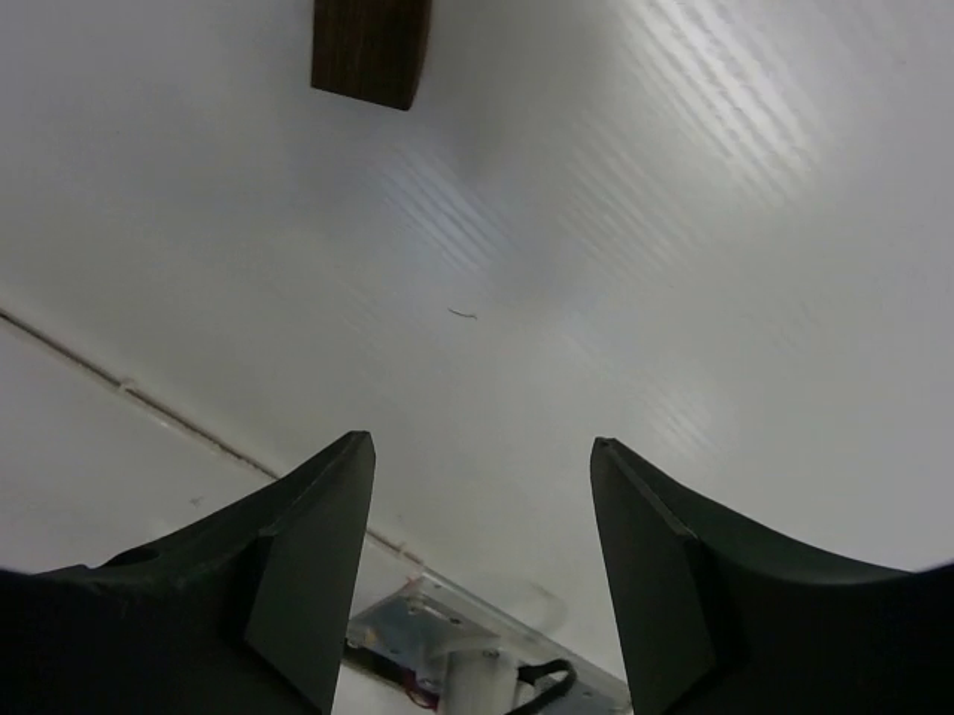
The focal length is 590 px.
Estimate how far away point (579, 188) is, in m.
0.198
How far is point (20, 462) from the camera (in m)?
0.300
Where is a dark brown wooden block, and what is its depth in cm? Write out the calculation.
Pixel: (368, 48)
Edges: (314, 48), (424, 55)
Size in pixels = √((424 - 314)² + (55 - 48)²) = 110 px
Actual size ≈ 3.0 cm
Depth = focal length × actual size / size in pixels = 590 × 3.0 / 110 = 16.1 cm
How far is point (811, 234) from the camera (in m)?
0.201
